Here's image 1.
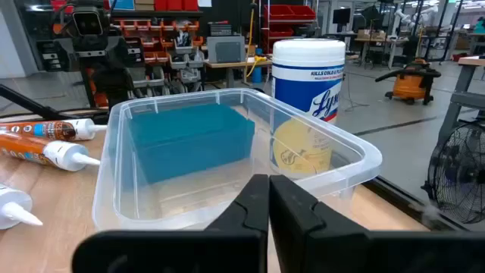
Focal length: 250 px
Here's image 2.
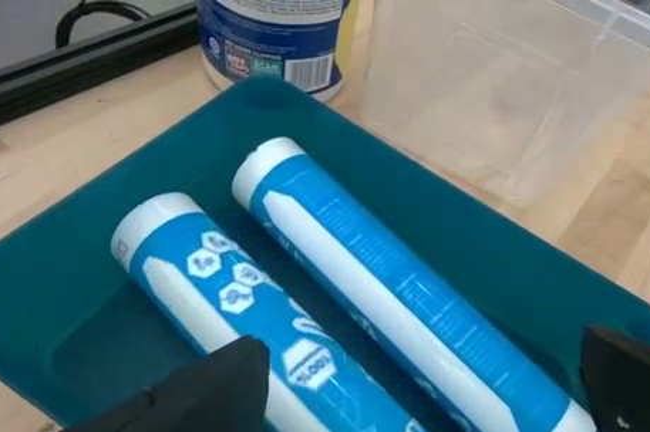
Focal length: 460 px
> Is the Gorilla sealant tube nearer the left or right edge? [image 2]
right
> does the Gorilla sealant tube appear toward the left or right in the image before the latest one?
left
